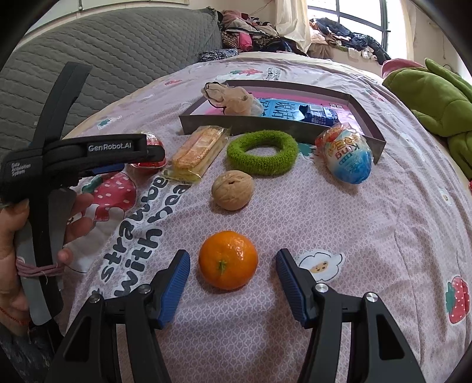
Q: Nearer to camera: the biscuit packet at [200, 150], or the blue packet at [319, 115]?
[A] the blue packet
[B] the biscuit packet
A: B
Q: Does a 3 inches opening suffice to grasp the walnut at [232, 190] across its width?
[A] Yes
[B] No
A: A
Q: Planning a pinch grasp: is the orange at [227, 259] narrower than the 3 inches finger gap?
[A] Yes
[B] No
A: A
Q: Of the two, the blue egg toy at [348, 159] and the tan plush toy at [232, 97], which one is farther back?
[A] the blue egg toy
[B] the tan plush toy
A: B
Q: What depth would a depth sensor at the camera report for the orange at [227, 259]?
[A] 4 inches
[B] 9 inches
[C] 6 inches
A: A
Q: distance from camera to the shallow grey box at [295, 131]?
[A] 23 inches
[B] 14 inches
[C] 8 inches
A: C
